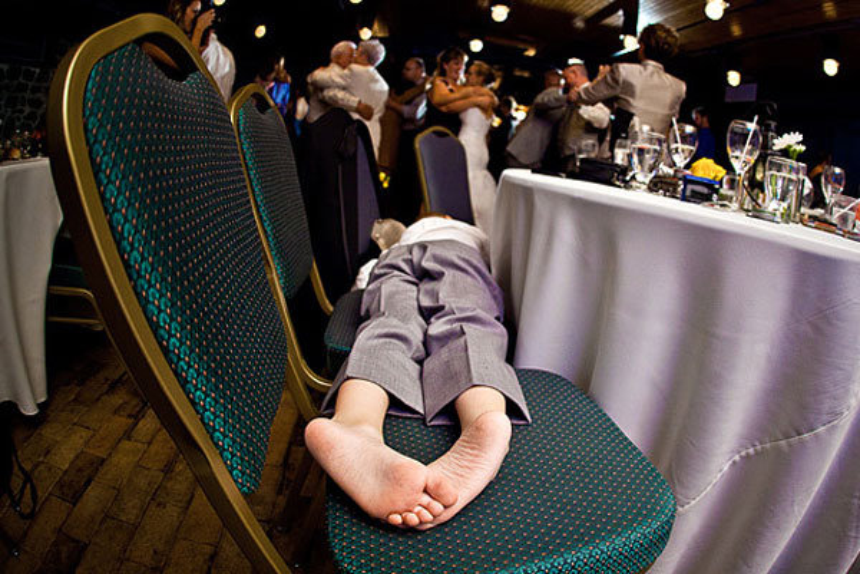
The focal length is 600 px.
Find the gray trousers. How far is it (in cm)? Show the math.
Position in the image: (432, 333)
Edge pixels: (414, 244), (449, 422)
Size in pixels = sqrt((449 - 414)**2 + (422 - 244)**2) = 181 px
Actual size ~ 29.9 cm
Distance from the camera = focal length * actual size / size in pixels = 600 * 29.9 / 181 = 99.1 cm
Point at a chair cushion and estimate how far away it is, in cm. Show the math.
Position in the image: (191, 247)
Edge pixels: (126, 49), (255, 484)
Size in pixels = sqrt((255 - 126)**2 + (484 - 49)**2) = 454 px
Actual size ~ 44.1 cm
Distance from the camera = focal length * actual size / size in pixels = 600 * 44.1 / 454 = 58.3 cm
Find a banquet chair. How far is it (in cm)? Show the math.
Position in the image: (288, 236)
Edge pixels: (248, 86), (317, 413)
Size in pixels = sqrt((317 - 248)**2 + (413 - 86)**2) = 334 px
Actual size ~ 59.6 cm
Distance from the camera = focal length * actual size / size in pixels = 600 * 59.6 / 334 = 107.1 cm
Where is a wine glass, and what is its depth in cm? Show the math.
Position in the image: (743, 151)
Edge pixels: (740, 208), (743, 121)
Size in pixels = sqrt((743 - 740)**2 + (208 - 121)**2) = 87 px
Actual size ~ 19.1 cm
Distance from the camera = focal length * actual size / size in pixels = 600 * 19.1 / 87 = 131.7 cm
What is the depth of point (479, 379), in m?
0.844
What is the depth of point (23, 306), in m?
1.583
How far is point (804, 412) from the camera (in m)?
0.819
